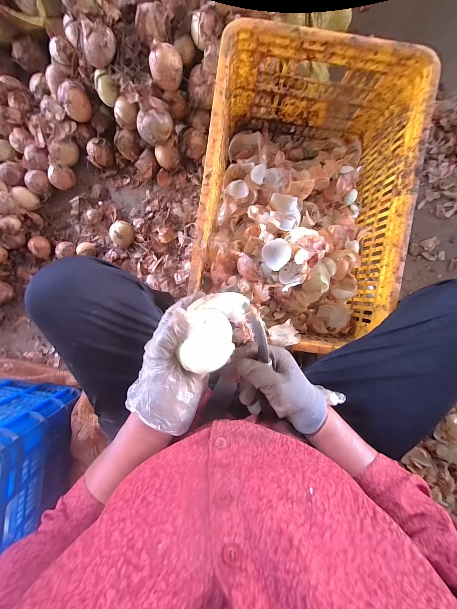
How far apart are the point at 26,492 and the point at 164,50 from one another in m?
0.980

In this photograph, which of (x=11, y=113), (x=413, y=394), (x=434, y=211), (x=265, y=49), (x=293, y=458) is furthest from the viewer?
(x=434, y=211)

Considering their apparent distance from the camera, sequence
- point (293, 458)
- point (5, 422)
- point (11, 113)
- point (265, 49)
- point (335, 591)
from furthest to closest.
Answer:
point (11, 113) > point (5, 422) > point (265, 49) > point (293, 458) > point (335, 591)

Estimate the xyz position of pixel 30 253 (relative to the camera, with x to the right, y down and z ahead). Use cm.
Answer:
(-54.5, -14.2, 66.4)

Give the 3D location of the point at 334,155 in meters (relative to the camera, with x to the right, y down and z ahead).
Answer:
(0.253, -0.357, 0.576)

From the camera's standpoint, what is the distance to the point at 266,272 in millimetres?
456

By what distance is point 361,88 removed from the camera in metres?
0.450

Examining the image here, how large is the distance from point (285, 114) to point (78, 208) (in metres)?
0.575

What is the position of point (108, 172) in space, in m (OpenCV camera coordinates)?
(-0.321, -0.354, 0.645)

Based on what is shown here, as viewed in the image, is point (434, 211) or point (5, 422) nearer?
point (5, 422)

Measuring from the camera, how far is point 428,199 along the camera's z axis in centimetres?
67.9

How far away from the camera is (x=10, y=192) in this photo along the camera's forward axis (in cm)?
60.3

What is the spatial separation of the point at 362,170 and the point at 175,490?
671 mm

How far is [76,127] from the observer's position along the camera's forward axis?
596 mm

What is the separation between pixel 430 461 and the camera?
25.82 inches

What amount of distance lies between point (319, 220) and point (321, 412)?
0.376m

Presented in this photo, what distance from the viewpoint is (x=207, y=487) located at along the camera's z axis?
203 millimetres

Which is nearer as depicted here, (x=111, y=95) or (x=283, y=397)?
(x=283, y=397)

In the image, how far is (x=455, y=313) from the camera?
0.295 metres

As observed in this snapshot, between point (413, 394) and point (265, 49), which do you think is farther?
point (265, 49)

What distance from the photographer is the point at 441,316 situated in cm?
30.1

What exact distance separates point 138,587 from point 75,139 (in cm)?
81.0

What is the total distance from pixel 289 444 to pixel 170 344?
0.173 metres
